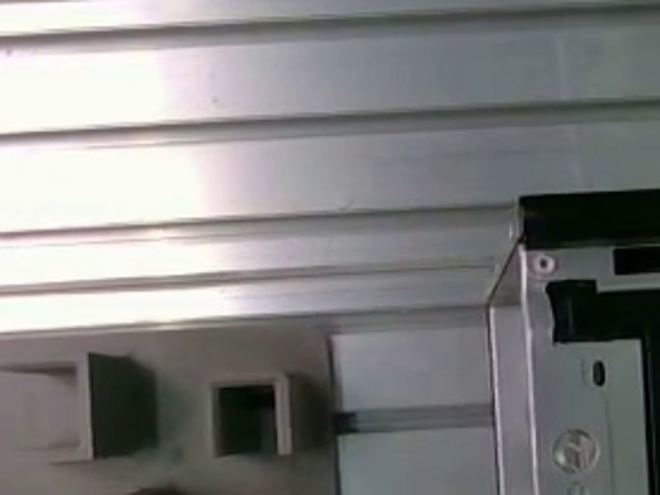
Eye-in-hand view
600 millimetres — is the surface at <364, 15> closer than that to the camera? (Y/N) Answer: Y
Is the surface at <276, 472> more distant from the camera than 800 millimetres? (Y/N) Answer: N
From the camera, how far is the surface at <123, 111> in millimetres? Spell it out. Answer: four hundred seven millimetres
